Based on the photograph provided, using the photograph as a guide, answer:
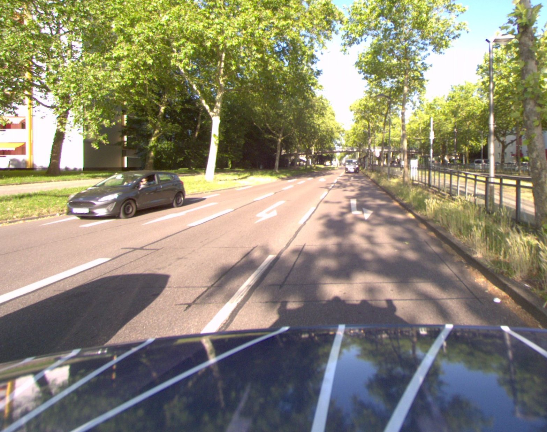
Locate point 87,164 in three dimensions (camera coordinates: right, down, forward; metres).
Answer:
(-20.08, -6.13, 40.32)

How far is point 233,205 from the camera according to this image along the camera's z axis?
1431cm

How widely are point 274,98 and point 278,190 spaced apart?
947cm

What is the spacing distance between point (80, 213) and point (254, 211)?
5.00 meters

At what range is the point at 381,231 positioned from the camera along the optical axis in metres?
7.31

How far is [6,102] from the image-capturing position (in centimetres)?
1743

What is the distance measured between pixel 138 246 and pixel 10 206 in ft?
25.2

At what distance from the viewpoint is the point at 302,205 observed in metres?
13.3

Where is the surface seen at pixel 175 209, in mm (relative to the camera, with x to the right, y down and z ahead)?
(-3550, -339, 13362)

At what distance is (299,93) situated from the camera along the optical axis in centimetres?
2303

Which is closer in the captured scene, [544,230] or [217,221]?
[544,230]

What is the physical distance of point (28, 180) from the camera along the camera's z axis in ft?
69.4

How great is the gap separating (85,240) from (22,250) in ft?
3.53

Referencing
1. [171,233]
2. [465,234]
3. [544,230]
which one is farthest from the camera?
[171,233]

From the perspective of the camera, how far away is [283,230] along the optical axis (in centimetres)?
853

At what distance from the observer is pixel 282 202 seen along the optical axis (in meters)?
14.2

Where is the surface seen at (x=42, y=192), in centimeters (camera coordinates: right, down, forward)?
(-999, -125, 1676)

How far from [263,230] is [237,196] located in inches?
375

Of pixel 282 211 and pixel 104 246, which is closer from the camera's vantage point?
pixel 104 246

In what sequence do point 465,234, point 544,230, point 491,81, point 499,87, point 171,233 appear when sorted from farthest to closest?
point 499,87 → point 171,233 → point 491,81 → point 465,234 → point 544,230

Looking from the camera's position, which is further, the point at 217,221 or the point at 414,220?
the point at 217,221

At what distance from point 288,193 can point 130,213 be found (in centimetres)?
919

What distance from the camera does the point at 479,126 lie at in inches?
1542
